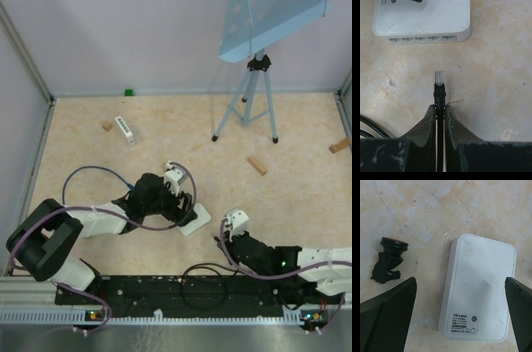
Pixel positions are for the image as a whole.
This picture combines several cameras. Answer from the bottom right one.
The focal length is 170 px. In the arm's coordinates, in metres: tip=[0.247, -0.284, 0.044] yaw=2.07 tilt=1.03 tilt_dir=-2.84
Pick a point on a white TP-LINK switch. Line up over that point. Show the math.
White TP-LINK switch: at (480, 283)
Where the gripper would land: (458, 281)
Offset right in the image ≈ 0.023 m
Offset up in the image ≈ -0.001 m
Image right, in the arm's axes = (cos(yaw), sin(yaw)) = (cos(2.07), sin(2.07)) = (-0.479, 0.878)
Image up, in the arm's axes = (-sin(yaw), cos(yaw)) = (-0.878, -0.479)
Move = offset right × image right + offset up × image up = 0.023 × (-0.479, 0.878) + (-0.001) × (-0.878, -0.479) = (-0.010, 0.021) m
Goal = tip + move = (0.247, -0.284) + (-0.010, 0.021) = (0.237, -0.263) m
Length of the move = √((-0.010)² + 0.021²) = 0.023 m
Lined up before the move (within 0.02 m)? 0.023 ≥ 0.02, so no
